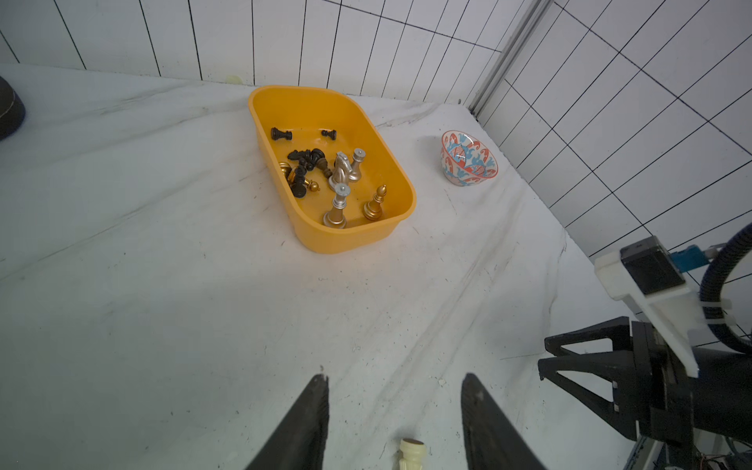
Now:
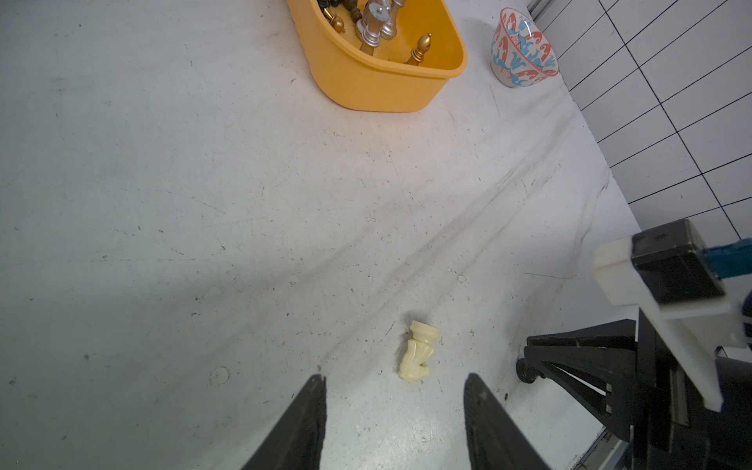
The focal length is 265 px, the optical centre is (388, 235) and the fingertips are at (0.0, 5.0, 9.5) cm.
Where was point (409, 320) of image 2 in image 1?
[398, 439]
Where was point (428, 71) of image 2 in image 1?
[386, 221]
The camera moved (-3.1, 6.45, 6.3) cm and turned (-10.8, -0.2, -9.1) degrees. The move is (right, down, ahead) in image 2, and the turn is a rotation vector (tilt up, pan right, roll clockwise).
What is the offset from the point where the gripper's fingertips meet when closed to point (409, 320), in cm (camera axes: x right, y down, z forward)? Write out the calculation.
In image 1: (398, 439)
Lens distortion: small, but non-square pixels can throw off triangulation
Depth by eye ≈ 21.9 cm
Right of the camera ≈ 1.7 cm
Down from the camera ≈ 6.6 cm
From the fingertips = (right, down, depth) - fingertips = (1.7, 6.6, 21.9) - (0.0, 5.0, 9.5) = (1.7, 1.6, 12.4) cm
Between the fingers? no
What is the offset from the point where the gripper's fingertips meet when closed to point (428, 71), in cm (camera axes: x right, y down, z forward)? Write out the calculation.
In image 1: (386, 221)
Lens distortion: small, but non-square pixels can throw off triangulation
Depth by eye ≈ 23.4 cm
Right of the camera ≈ 3.5 cm
Down from the camera ≈ -13.7 cm
From the fingertips = (right, down, depth) - fingertips = (3.5, -13.7, 23.4) - (0.0, 5.0, 9.5) = (3.5, -18.7, 13.9) cm
Between the fingers? no
